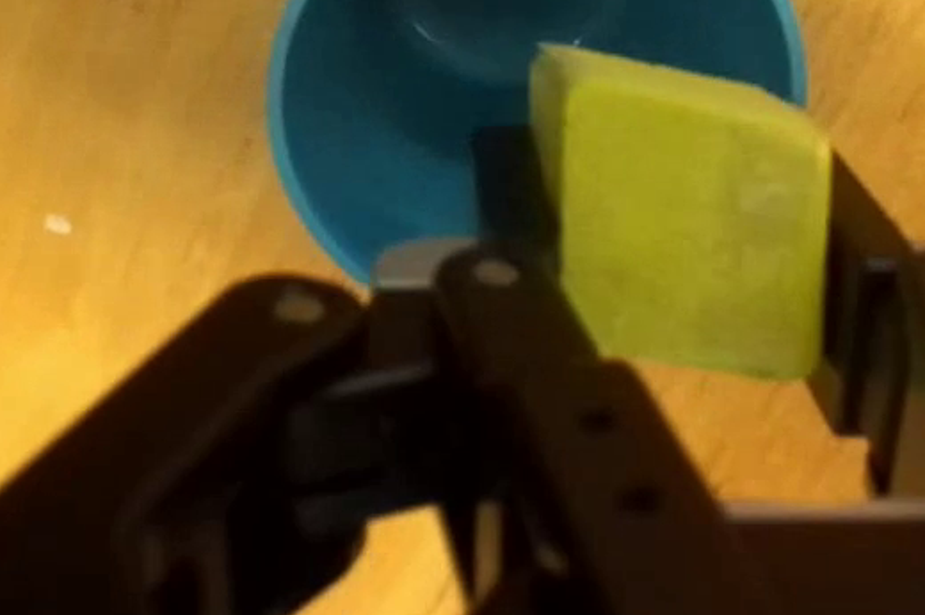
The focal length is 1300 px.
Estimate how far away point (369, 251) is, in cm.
20.0
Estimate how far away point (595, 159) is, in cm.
14.5
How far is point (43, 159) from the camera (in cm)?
28.1
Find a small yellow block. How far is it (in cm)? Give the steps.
Pixel: (683, 159)
Opposite edges: (552, 196), (825, 233)
Size in the image = √((825 - 552)² + (233 - 196)²) = 275 px
Real size ≈ 3.0 cm
Depth = focal length × real size / size in the image = 1300 × 3.0 / 275 = 14.2 cm
